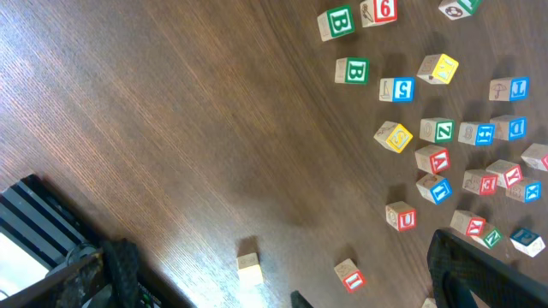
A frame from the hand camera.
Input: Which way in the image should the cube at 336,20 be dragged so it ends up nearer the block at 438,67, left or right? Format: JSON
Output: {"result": "right"}
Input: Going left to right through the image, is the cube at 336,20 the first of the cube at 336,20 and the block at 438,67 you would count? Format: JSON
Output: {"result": "yes"}
